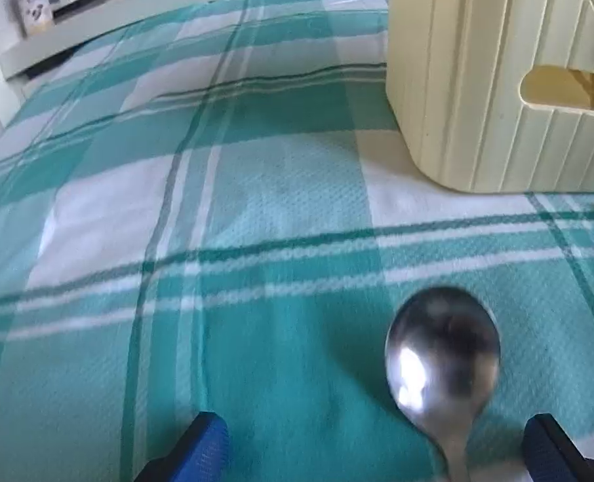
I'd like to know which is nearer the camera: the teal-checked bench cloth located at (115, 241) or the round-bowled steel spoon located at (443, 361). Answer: The round-bowled steel spoon
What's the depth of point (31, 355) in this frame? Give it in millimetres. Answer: ~144 mm
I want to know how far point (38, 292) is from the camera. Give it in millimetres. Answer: ~169 mm
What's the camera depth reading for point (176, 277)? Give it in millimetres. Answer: ~159 mm
